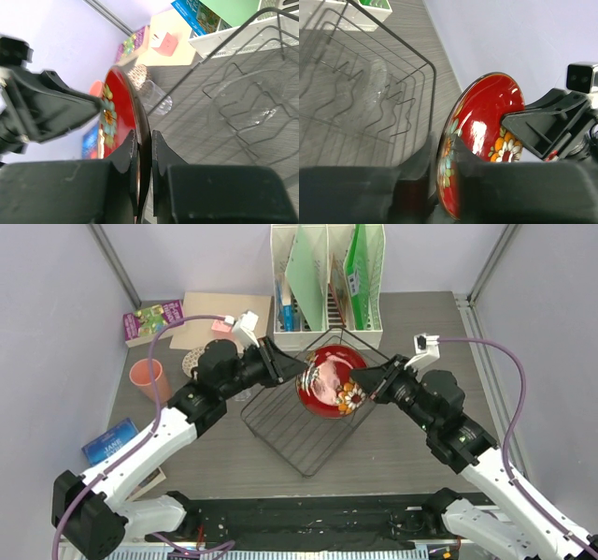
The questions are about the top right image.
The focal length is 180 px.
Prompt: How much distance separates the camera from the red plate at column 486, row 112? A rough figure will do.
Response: 8 inches

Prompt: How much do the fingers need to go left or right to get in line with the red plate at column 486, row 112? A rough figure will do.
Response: Right: 2 inches

